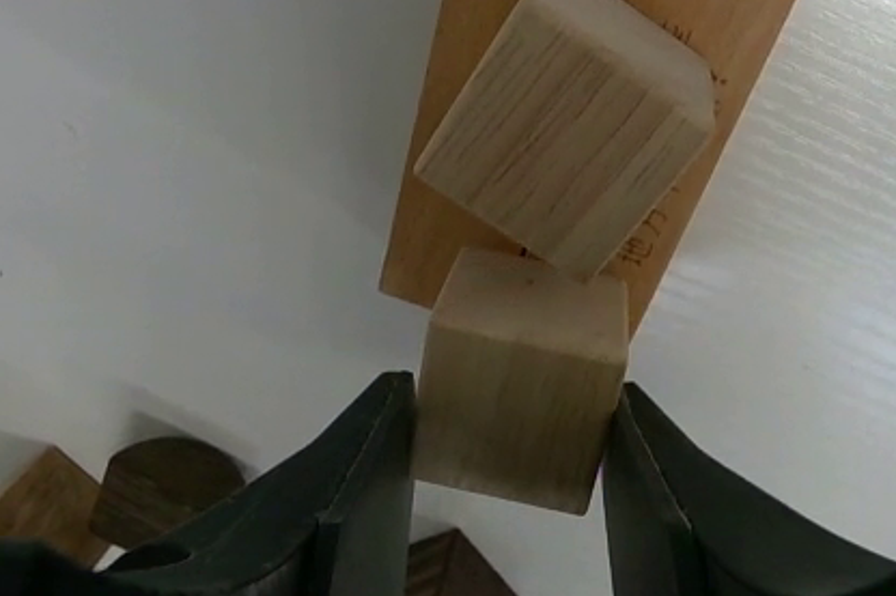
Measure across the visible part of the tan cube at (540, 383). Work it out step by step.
Physical span ≈ 3.0 cm
Edge pixels: (422, 358), (618, 400)
Span in the image = √((618 - 422)² + (400 - 358)²) = 200 px
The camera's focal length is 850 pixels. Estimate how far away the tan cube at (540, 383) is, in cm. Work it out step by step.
Depth = focal length · physical span / span in the image = 850 · 3.0 / 200 = 12.8 cm
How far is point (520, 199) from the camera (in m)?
0.12
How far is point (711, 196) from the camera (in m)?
0.16
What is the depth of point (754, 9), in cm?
12.7
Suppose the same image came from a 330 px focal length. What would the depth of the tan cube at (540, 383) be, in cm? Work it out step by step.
Depth = focal length · physical span / span in the image = 330 · 3.0 / 200 = 5.0 cm
